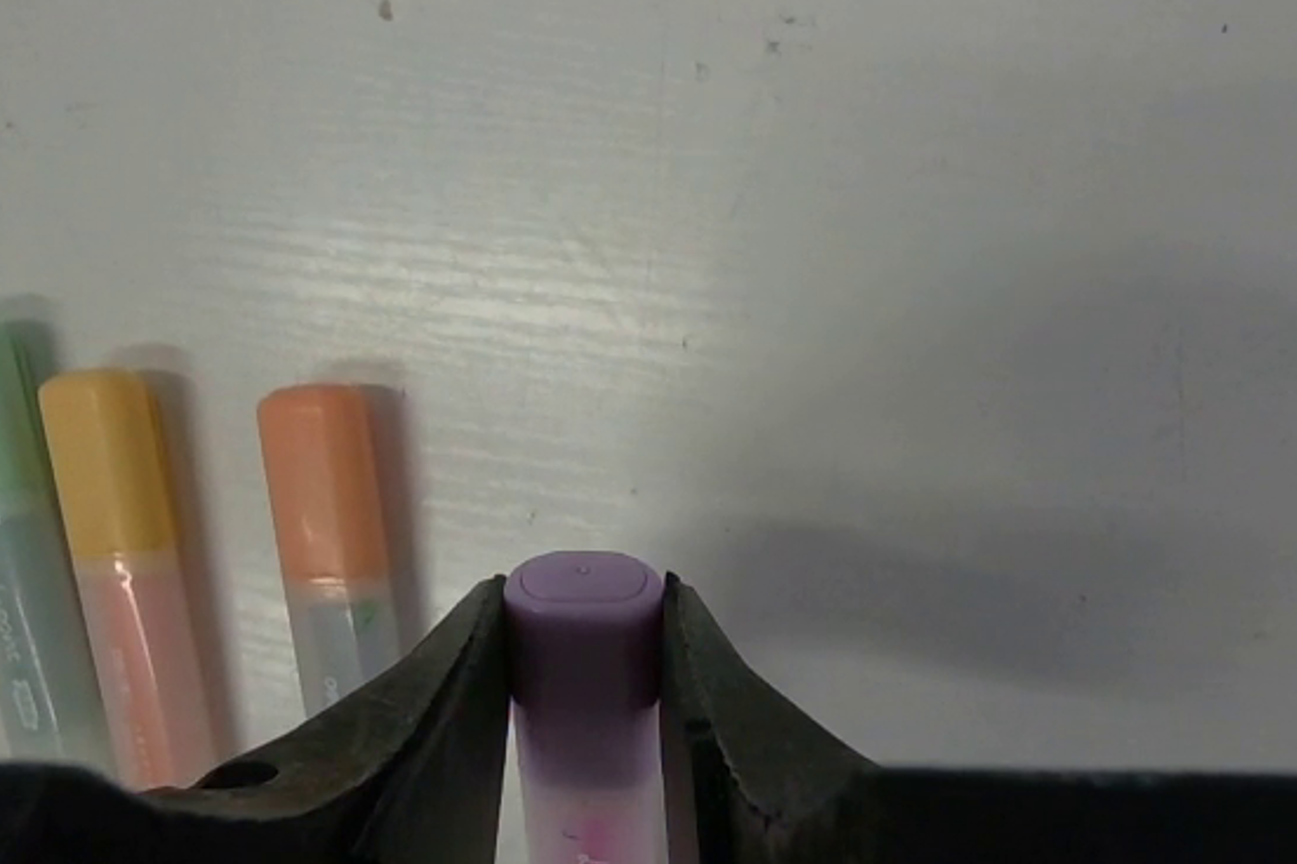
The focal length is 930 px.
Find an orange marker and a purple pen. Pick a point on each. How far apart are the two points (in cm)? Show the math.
Orange marker: pixel (100, 413), depth ~ 19.9 cm
Purple pen: pixel (582, 610), depth ~ 13.3 cm
Gap in the image plane ~ 11.2 cm
Depth gap = 19.9 - 13.3 = 6.6 cm
Straight-line distance = sqrt(gap in the image plane**2 + depth gap**2) = sqrt(11.2**2 + 6.6**2) = 13.0 cm
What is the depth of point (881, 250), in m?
0.18
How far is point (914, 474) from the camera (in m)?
0.18
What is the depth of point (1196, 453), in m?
0.17
